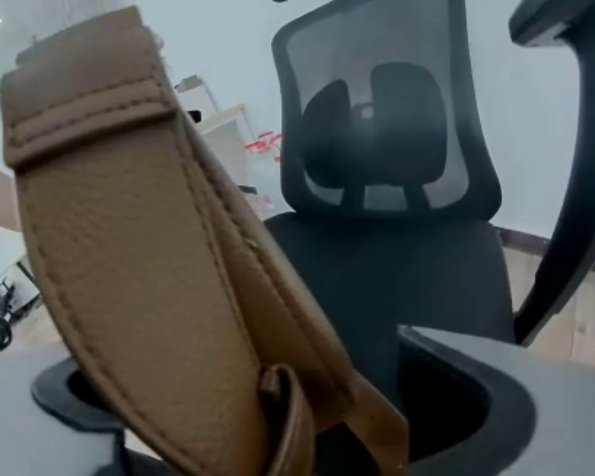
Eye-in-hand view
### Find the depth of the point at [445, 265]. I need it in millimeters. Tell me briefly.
312 millimetres.

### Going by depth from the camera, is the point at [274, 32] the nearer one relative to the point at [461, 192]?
no

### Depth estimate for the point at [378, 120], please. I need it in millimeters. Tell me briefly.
409 millimetres or so.

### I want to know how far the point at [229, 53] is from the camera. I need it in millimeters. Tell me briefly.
Roughly 972 millimetres from the viewpoint.

